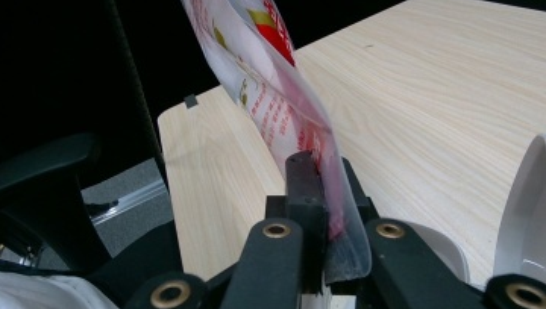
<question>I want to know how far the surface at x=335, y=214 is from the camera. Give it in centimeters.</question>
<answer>Close to 7.9 cm.</answer>
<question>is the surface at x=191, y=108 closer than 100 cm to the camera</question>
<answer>yes</answer>
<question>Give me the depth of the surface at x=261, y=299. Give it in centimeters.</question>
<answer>The depth is 5.3 cm.</answer>
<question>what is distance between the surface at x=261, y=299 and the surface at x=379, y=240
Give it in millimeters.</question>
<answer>Around 30 mm.</answer>
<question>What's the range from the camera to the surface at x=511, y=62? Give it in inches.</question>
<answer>Close to 15.8 in.</answer>
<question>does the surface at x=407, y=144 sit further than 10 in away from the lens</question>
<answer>yes</answer>
